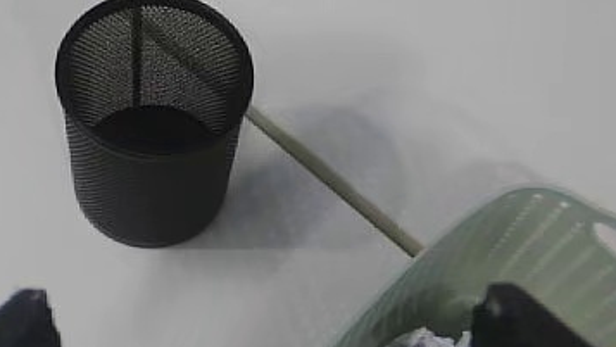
Operator: How far does the TCP still need to travel forward to reach the level of the pen holder at pixel (154,116) (cm)?
Robot: 30.9 cm.
Operator: gripper has to go right for the pen holder at pixel (154,116)?
Robot: Nope.
